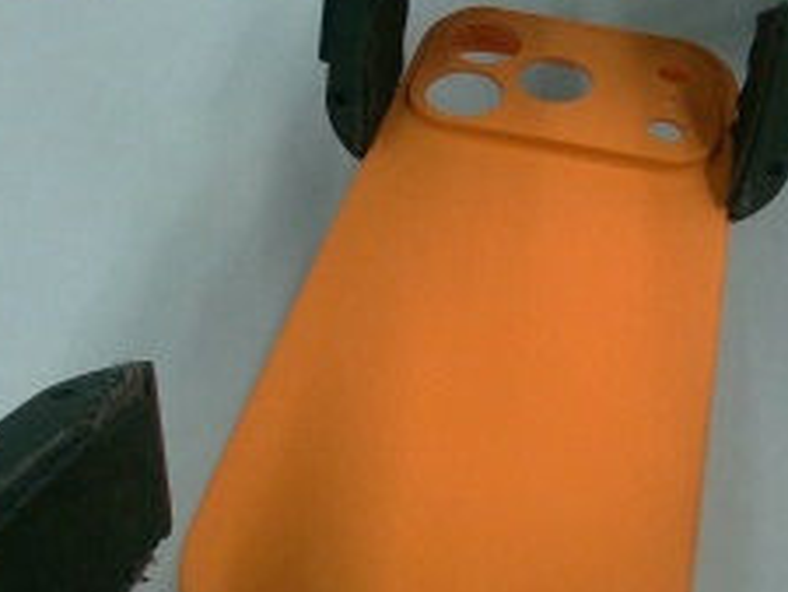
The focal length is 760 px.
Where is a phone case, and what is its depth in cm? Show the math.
Pixel: (478, 429)
Opposite edges: (297, 304), (708, 420)
Size in the image = sqrt((708 - 297)^2 + (420 - 304)^2) = 427 px
Real size ≈ 7.2 cm
Distance = focal length * real size / size in the image = 760 * 7.2 / 427 = 12.8 cm
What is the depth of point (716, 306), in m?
0.135
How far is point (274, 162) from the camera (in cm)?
24.7
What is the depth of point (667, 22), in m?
0.295
